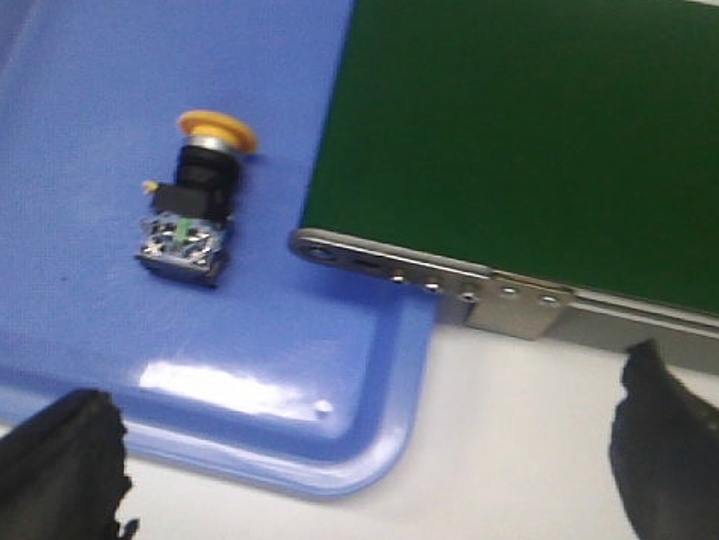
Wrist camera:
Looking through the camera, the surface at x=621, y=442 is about 0.109 m away.
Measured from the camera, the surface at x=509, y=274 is 0.288 m away.
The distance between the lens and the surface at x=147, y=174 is 0.368 m.
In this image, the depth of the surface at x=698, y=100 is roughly 0.319 m.
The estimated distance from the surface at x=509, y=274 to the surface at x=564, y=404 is 0.083 m.
